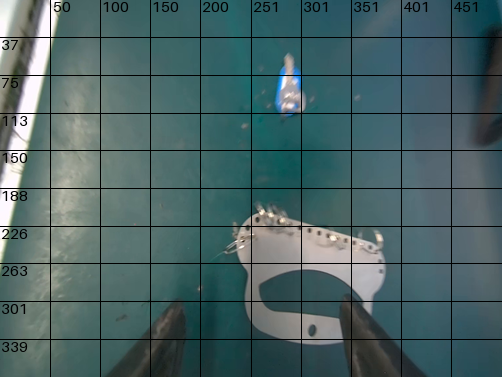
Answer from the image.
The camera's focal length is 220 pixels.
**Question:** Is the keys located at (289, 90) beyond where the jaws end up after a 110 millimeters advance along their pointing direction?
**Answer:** Yep.

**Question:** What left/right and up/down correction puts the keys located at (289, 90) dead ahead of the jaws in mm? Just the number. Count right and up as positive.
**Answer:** [31, 65]

